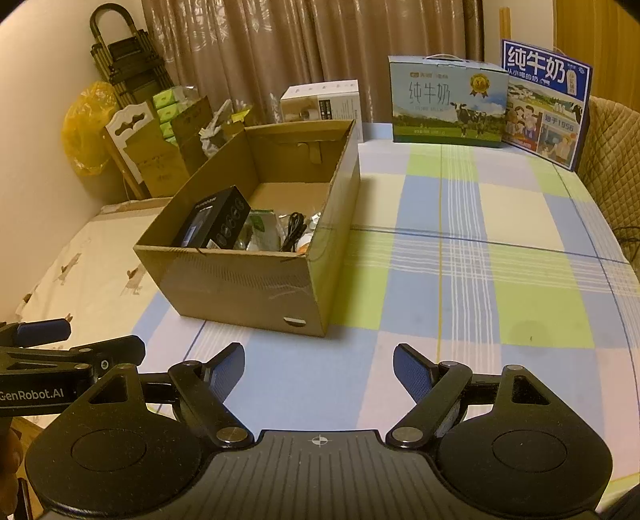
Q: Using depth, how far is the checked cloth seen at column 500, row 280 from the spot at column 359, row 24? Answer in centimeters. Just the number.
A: 143.8
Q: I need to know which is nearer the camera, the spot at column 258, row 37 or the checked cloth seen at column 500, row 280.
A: checked cloth seen at column 500, row 280
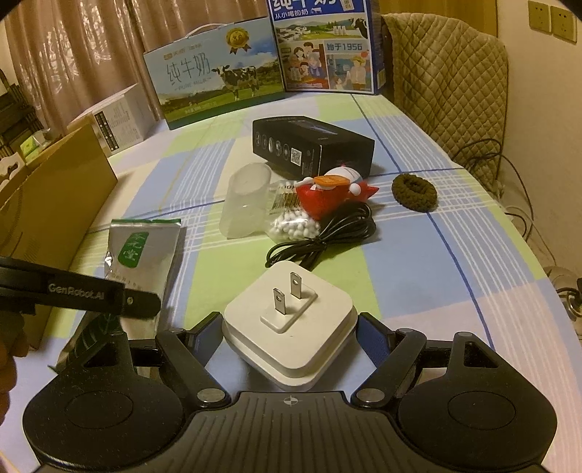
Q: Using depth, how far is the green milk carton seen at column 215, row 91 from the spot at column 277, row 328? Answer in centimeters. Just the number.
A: 55.5
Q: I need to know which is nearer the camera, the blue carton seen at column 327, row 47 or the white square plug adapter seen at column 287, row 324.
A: white square plug adapter
